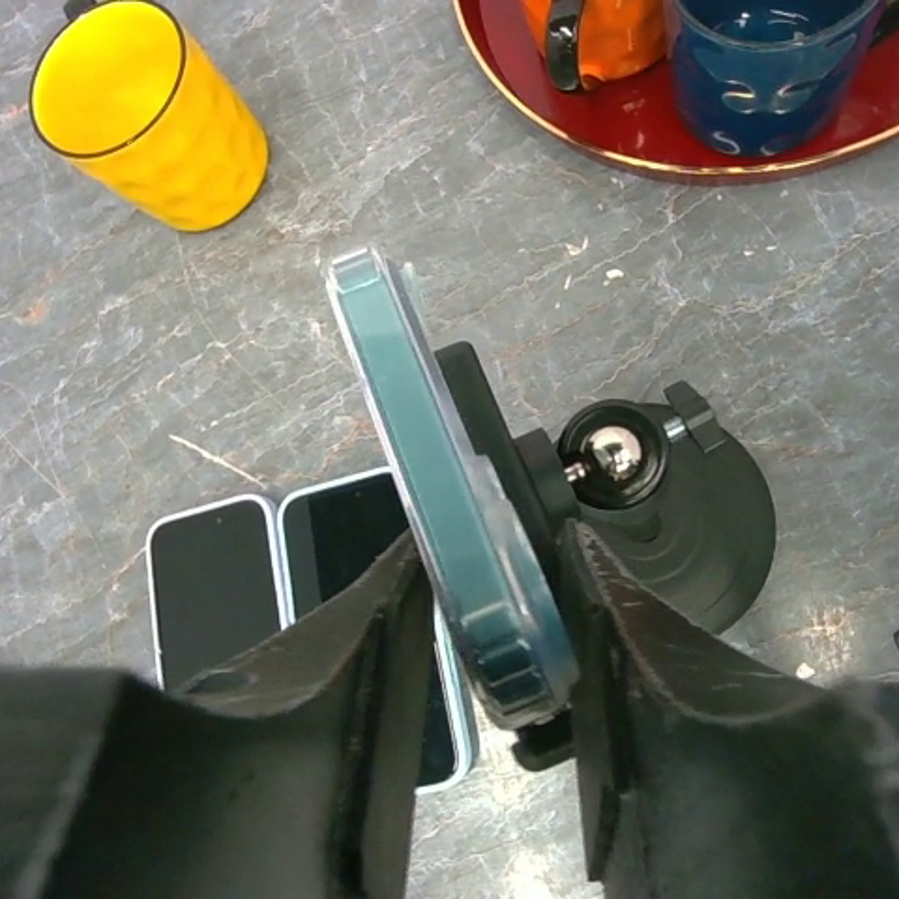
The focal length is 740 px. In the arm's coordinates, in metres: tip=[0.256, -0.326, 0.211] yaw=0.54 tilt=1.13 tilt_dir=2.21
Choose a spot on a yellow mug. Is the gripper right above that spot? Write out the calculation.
Yellow mug: at (130, 98)
Spot straight below the gripper: (497, 543)
Offset right in the picture ≈ -0.237 m
Offset up in the picture ≈ 0.267 m
Picture right, in the arm's axes = (cos(yaw), sin(yaw)) = (cos(0.54), sin(0.54)) = (0.858, 0.514)
Picture up, in the arm's axes = (-sin(yaw), cos(yaw)) = (-0.514, 0.858)
Move = offset right · picture right + offset up · picture up = -0.237 · (0.858, 0.514) + 0.267 · (-0.514, 0.858) = (-0.341, 0.107) m
Goal = tip + move = (0.256, -0.326) + (-0.341, 0.107) = (-0.085, -0.219) m
Length of the move = √((-0.341)² + 0.107²) = 0.357 m
Lined up (within 0.02 m)? 0.357 ≥ 0.02, so no
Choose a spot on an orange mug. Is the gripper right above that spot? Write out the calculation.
Orange mug: at (592, 42)
Spot straight below the gripper: (497, 543)
Offset right in the picture ≈ 0.015 m
Offset up in the picture ≈ 0.252 m
Picture right, in the arm's axes = (cos(yaw), sin(yaw)) = (cos(0.54), sin(0.54)) = (0.858, 0.514)
Picture up, in the arm's axes = (-sin(yaw), cos(yaw)) = (-0.514, 0.858)
Move = offset right · picture right + offset up · picture up = 0.015 · (0.858, 0.514) + 0.252 · (-0.514, 0.858) = (-0.117, 0.224) m
Goal = tip + move = (0.256, -0.326) + (-0.117, 0.224) = (0.139, -0.102) m
Length of the move = √((-0.117)² + 0.224²) = 0.253 m
Lined up (within 0.02 m)? 0.253 ≥ 0.02, so no
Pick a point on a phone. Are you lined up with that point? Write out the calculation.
Phone: at (218, 598)
Spot straight below the gripper: (497, 543)
Offset right in the picture ≈ -0.185 m
Offset up in the picture ≈ 0.000 m
Picture right, in the arm's axes = (cos(yaw), sin(yaw)) = (cos(0.54), sin(0.54)) = (0.858, 0.514)
Picture up, in the arm's axes = (-sin(yaw), cos(yaw)) = (-0.514, 0.858)
Move = offset right · picture right + offset up · picture up = -0.185 · (0.858, 0.514) + 0.000 · (-0.514, 0.858) = (-0.159, -0.095) m
Goal = tip + move = (0.256, -0.326) + (-0.159, -0.095) = (0.097, -0.421) m
Length of the move = √((-0.159)² + (-0.095)²) = 0.185 m
Lined up (within 0.02 m)? 0.185 ≥ 0.02, so no
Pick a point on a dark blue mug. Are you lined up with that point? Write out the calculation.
Dark blue mug: at (763, 66)
Spot straight below the gripper: (497, 543)
Offset right in the picture ≈ 0.083 m
Offset up in the picture ≈ 0.197 m
Picture right, in the arm's axes = (cos(yaw), sin(yaw)) = (cos(0.54), sin(0.54)) = (0.858, 0.514)
Picture up, in the arm's axes = (-sin(yaw), cos(yaw)) = (-0.514, 0.858)
Move = offset right · picture right + offset up · picture up = 0.083 · (0.858, 0.514) + 0.197 · (-0.514, 0.858) = (-0.030, 0.212) m
Goal = tip + move = (0.256, -0.326) + (-0.030, 0.212) = (0.226, -0.114) m
Length of the move = √((-0.030)² + 0.212²) = 0.214 m
Lined up (within 0.02 m)? 0.214 ≥ 0.02, so no
